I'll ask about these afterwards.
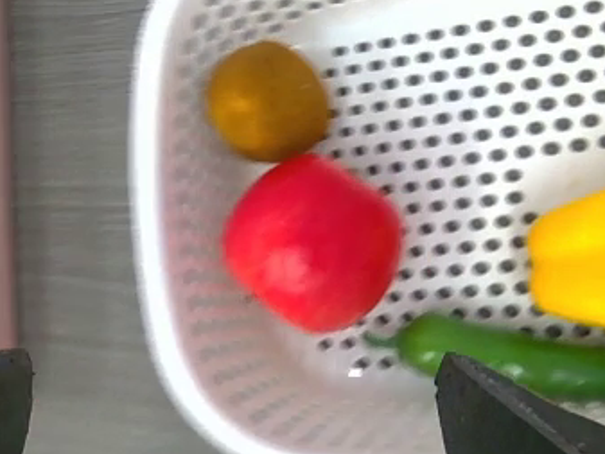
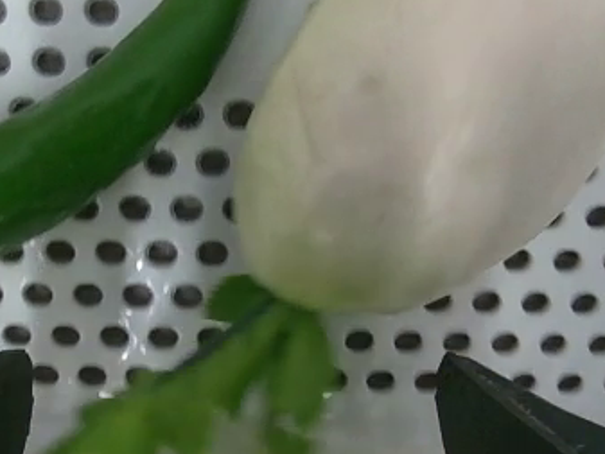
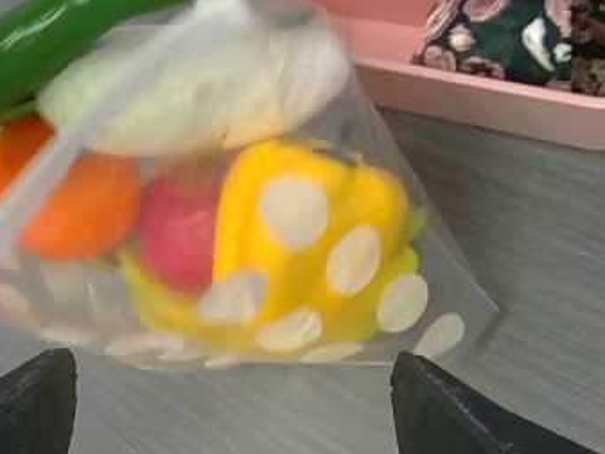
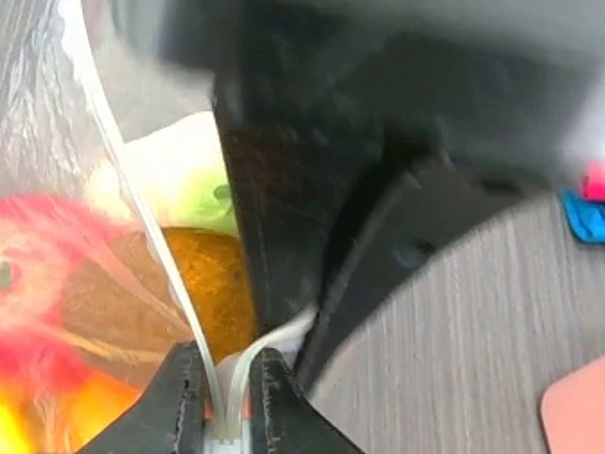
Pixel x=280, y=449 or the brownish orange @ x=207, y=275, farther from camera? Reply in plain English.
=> I think the brownish orange @ x=207, y=275.
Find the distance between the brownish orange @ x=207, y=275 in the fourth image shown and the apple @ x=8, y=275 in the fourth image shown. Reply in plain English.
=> I'd say 7.7 cm.
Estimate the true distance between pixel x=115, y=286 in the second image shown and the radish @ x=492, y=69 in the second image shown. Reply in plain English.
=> 9.8 cm
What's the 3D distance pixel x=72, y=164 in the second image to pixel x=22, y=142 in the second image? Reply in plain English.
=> Roughly 1.1 cm.
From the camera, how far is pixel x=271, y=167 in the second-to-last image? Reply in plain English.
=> 22.5 cm, roughly.
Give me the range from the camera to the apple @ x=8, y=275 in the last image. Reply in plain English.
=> 22.5 cm from the camera.
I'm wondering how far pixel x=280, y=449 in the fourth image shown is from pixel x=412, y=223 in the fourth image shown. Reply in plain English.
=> Around 4.9 cm, point to point.
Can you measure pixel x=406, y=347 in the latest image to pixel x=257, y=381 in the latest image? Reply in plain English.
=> Estimated: 32.9 cm.
